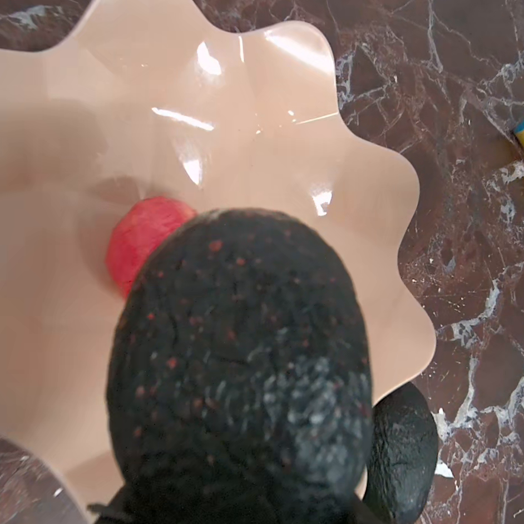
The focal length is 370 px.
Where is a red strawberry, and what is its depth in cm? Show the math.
Position in the image: (158, 216)
Endpoints: (109, 273), (173, 199)
Span in the image = sqrt((173 - 109)^2 + (273 - 199)^2) = 98 px
Real span ≈ 4.6 cm
Distance = focal length * real span / span in the image = 370 * 4.6 / 98 = 17.4 cm
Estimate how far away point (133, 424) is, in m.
0.066
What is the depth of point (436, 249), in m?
0.334
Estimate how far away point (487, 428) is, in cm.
33.0
